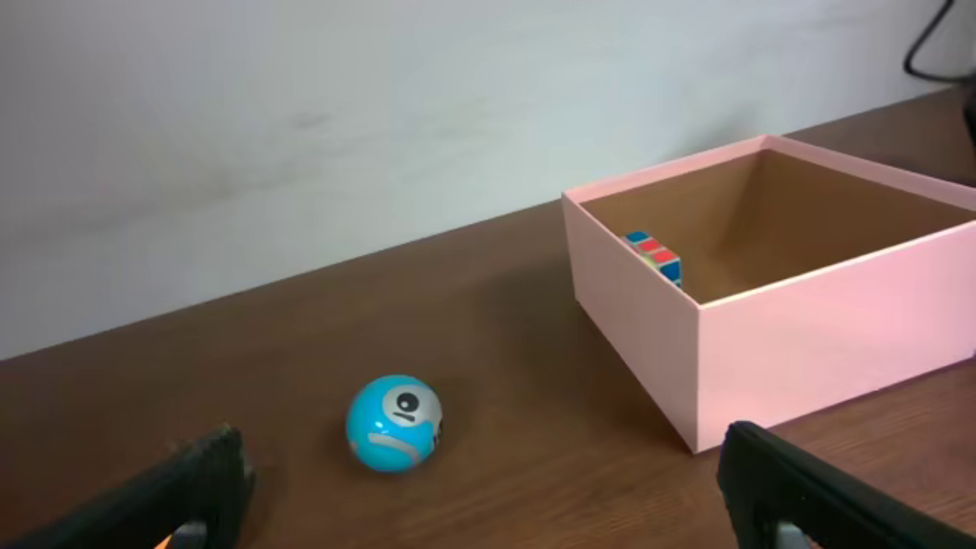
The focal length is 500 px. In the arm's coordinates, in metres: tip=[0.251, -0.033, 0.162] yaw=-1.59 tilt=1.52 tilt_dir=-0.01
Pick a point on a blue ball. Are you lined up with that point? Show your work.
Blue ball: pixel (394, 410)
Going straight down, the gripper lands: below the image
Error right in the image ~ -0.080 m
Error up in the image ~ 0.146 m
Image right, in the arm's axes = (cos(yaw), sin(yaw)) = (cos(-1.59), sin(-1.59)) = (-0.019, -1.000)
Image up, in the arm's axes = (-sin(yaw), cos(yaw)) = (1.000, -0.019)
Move = error right * image right + error up * image up = -0.080 * (-0.019, -1.000) + 0.146 * (1.000, -0.019) = (0.148, 0.077) m
New position = tip + move = (0.251, -0.033) + (0.148, 0.077) = (0.399, 0.044) m
Length of the move = sqrt(0.148**2 + 0.077**2) = 0.167 m
Lined up (within 0.02 m)? 0.167 >= 0.02, so no
